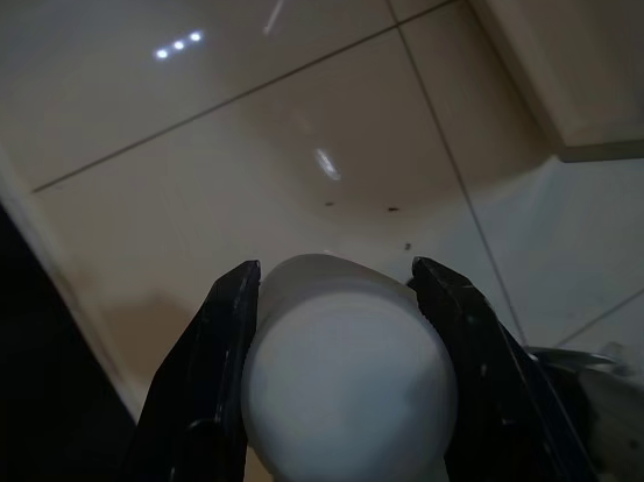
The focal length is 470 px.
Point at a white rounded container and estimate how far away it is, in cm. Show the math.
Position in the image: (345, 396)
Endpoints: (244, 366), (457, 406)
Size in the image = sqrt((457 - 244)^2 + (406 - 366)^2) = 217 px
Physical size: about 3.4 cm
Depth = focal length * physical size / size in the image = 470 * 3.4 / 217 = 7.4 cm
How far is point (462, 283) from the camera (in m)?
0.090
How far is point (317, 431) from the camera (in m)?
0.072
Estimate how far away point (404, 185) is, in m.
0.706
